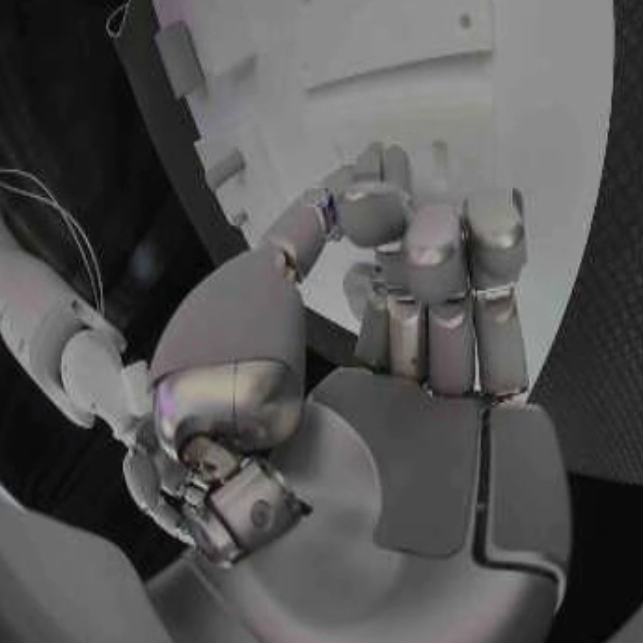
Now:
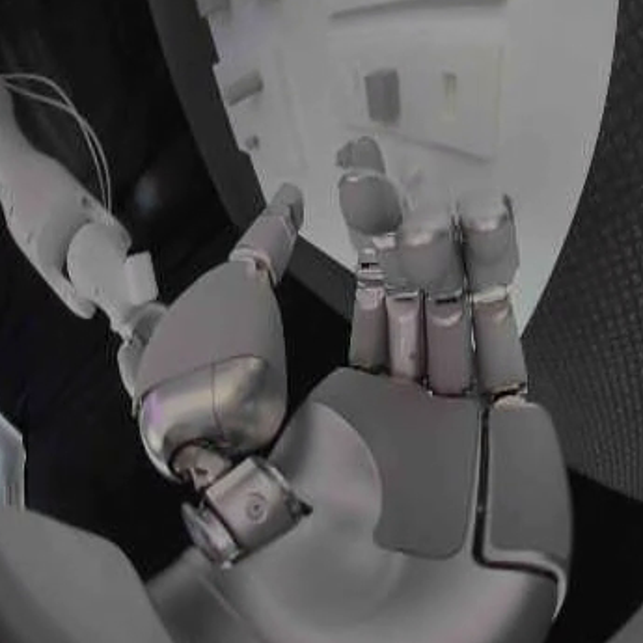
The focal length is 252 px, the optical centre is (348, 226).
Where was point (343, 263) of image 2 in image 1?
[341, 324]
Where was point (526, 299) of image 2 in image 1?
[539, 337]
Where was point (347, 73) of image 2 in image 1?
[331, 149]
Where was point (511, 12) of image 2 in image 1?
[499, 63]
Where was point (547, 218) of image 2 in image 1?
[553, 266]
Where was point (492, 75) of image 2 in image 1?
[485, 136]
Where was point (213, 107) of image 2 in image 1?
[200, 182]
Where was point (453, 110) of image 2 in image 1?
[447, 177]
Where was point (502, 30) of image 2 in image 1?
[491, 85]
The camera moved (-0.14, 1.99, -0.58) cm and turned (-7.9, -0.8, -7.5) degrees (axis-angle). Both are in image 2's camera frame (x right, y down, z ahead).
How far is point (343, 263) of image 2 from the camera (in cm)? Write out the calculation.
Same point in image 1: (341, 324)
Lens distortion: too large to triangulate
Estimated depth ≈ 31.4 cm
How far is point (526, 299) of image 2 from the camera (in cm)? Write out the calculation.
Same point in image 1: (539, 337)
Lens distortion: too large to triangulate
Estimated depth ≈ 14.6 cm
